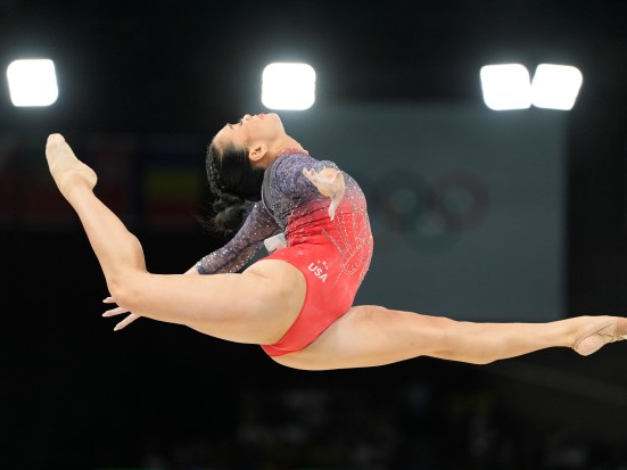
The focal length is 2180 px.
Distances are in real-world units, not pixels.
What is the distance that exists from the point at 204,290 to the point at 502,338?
3.56ft

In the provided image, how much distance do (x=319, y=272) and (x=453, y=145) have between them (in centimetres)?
892

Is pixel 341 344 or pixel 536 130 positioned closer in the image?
pixel 341 344

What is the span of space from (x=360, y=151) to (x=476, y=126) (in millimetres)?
872

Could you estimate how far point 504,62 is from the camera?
542 inches

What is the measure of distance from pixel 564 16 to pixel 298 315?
7724 millimetres

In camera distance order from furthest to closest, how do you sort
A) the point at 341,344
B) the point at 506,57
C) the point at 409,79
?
the point at 409,79 → the point at 506,57 → the point at 341,344

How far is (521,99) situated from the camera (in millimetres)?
12856

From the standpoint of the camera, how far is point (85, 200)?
21.8 feet

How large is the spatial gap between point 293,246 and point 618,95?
10012mm

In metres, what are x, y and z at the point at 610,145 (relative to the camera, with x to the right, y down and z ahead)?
(2.28, -0.69, 16.78)

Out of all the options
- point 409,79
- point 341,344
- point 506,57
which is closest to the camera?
point 341,344

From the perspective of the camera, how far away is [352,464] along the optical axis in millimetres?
16609

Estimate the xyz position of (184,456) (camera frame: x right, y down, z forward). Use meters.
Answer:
(-0.97, 1.68, 16.52)

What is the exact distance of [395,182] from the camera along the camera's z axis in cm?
1573

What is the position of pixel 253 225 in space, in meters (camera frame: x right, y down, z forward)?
(-0.21, -0.03, 7.58)

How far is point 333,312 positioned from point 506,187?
8846mm

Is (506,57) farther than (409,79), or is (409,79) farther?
(409,79)

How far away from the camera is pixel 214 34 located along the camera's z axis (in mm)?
14260

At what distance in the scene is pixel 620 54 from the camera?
1660 cm

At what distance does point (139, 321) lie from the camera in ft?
59.1

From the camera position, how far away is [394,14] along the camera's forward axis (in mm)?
14194

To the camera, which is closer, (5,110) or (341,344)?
(341,344)
